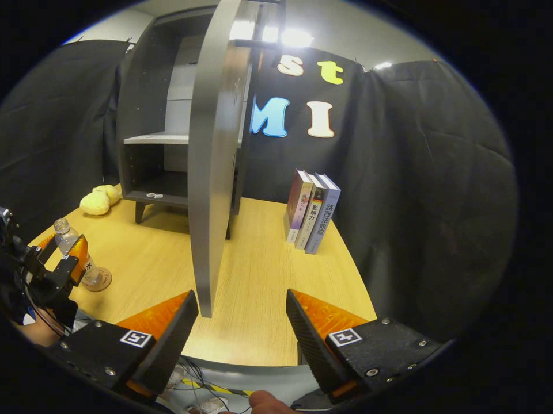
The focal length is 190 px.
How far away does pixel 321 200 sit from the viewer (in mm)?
474

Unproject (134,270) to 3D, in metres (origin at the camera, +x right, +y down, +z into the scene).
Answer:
(-0.319, 0.169, 0.307)

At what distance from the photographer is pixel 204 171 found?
0.093 metres

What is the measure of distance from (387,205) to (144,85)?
1088 millimetres

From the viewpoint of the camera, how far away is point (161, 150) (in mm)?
520

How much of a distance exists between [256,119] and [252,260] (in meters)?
0.745

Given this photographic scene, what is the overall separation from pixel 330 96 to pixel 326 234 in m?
0.918

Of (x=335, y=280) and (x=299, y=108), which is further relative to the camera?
(x=299, y=108)

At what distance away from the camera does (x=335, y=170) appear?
103.4 centimetres

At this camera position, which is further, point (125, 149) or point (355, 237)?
point (355, 237)

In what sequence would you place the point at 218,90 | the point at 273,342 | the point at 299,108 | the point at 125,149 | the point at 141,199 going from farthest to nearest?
the point at 299,108 → the point at 141,199 → the point at 125,149 → the point at 273,342 → the point at 218,90

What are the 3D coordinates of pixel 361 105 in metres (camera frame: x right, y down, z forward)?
(0.581, -0.721, 0.916)

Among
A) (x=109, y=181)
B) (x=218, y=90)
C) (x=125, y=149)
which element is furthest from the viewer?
(x=109, y=181)

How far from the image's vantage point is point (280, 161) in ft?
3.065

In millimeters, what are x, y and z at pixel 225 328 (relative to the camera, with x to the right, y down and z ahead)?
(-83, 259, 266)

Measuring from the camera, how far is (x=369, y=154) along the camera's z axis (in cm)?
90.0

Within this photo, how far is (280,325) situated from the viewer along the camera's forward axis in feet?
0.993

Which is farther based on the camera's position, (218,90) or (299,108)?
(299,108)

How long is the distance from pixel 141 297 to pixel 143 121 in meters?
0.523

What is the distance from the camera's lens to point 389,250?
0.744 meters

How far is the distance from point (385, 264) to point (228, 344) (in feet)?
2.633

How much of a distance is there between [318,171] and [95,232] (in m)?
1.064

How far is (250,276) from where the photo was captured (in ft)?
1.355
